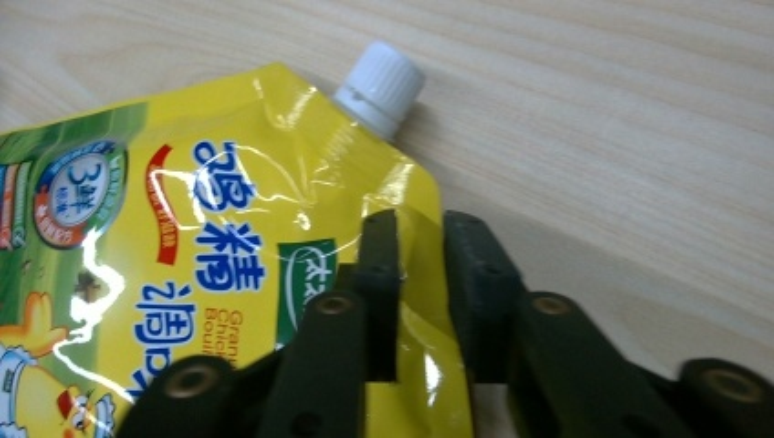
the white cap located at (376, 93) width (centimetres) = 2
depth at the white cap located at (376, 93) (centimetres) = 11
